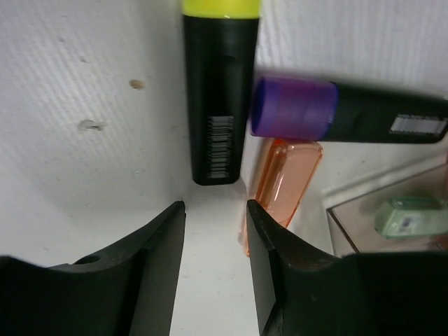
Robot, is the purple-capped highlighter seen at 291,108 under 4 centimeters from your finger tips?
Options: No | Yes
No
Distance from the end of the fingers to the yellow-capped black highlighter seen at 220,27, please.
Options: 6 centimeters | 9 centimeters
9 centimeters
